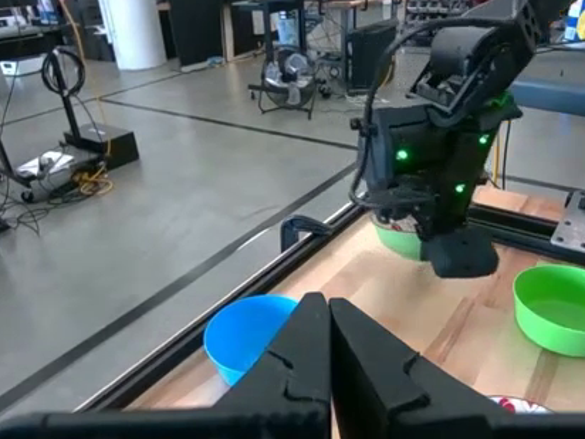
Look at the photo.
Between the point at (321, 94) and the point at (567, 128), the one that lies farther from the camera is the point at (321, 94).
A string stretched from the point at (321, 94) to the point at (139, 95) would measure 2.06 m.
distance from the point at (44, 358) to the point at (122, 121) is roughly 3.14 m
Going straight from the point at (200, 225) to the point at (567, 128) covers 3.05 m.
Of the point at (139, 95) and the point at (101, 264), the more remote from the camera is the point at (139, 95).
